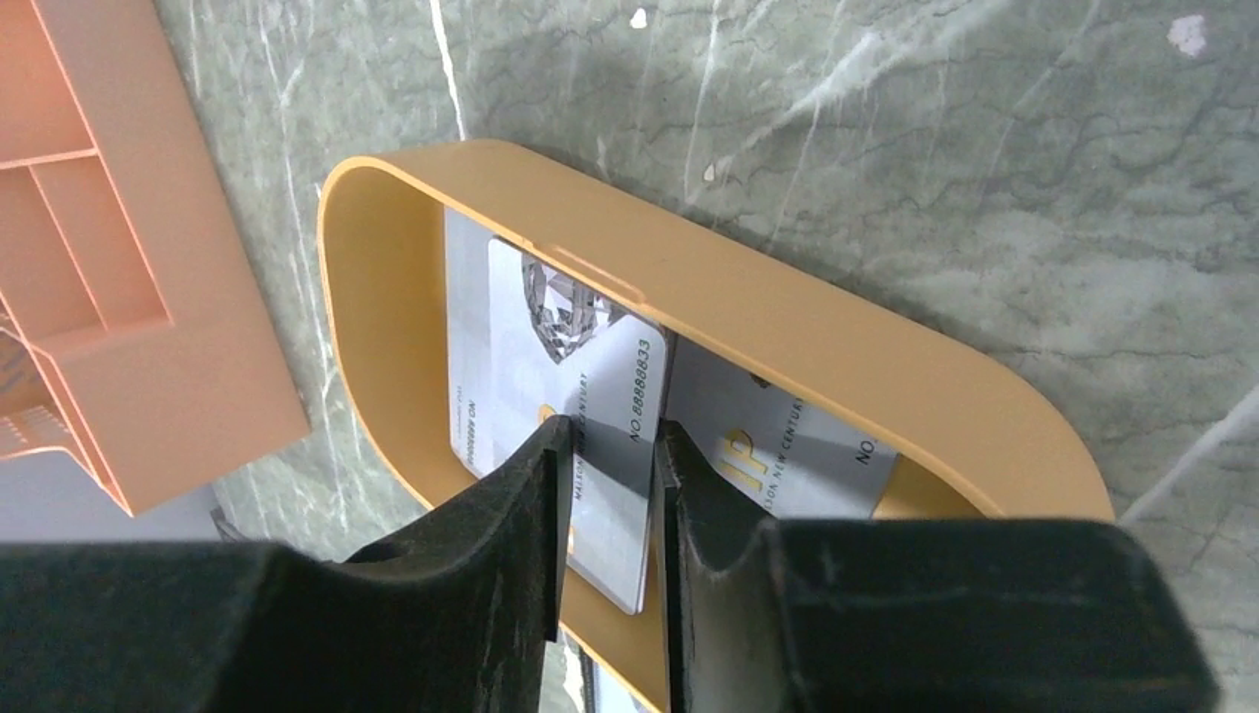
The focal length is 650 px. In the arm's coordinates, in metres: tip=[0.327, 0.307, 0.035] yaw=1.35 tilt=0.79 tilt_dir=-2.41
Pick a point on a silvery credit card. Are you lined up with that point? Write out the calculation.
Silvery credit card: pixel (579, 352)
Where the gripper would land, going straight down: (616, 434)
Offset right in the picture ≈ -0.005 m
Offset up in the picture ≈ 0.021 m
Picture right, in the arm's axes = (cos(yaw), sin(yaw)) = (cos(1.35), sin(1.35)) = (0.219, 0.976)
Picture up, in the arm's axes = (-sin(yaw), cos(yaw)) = (-0.976, 0.219)
Move = offset right × picture right + offset up × picture up = -0.005 × (0.219, 0.976) + 0.021 × (-0.976, 0.219) = (-0.022, 0.000) m
New position = tip + move = (0.327, 0.307) + (-0.022, 0.000) = (0.305, 0.307) m
Length of the move = √((-0.022)² + 0.000²) = 0.022 m
Lined up (within 0.02 m)? 0.022 ≥ 0.02, so no
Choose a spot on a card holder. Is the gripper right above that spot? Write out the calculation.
Card holder: pixel (993, 461)
Where the gripper would land, going straight down: (616, 434)
Offset right in the picture ≈ 0.075 m
Offset up in the picture ≈ 0.030 m, ignoring height (the point only appears below the landing spot because of the viewpoint)
Picture right, in the arm's axes = (cos(yaw), sin(yaw)) = (cos(1.35), sin(1.35)) = (0.219, 0.976)
Picture up, in the arm's axes = (-sin(yaw), cos(yaw)) = (-0.976, 0.219)
Move = offset right × picture right + offset up × picture up = 0.075 × (0.219, 0.976) + 0.030 × (-0.976, 0.219) = (-0.013, 0.080) m
New position = tip + move = (0.327, 0.307) + (-0.013, 0.080) = (0.314, 0.387) m
Length of the move = √((-0.013)² + 0.080²) = 0.081 m
Lined up (within 0.02 m)? 0.081 ≥ 0.02, so no
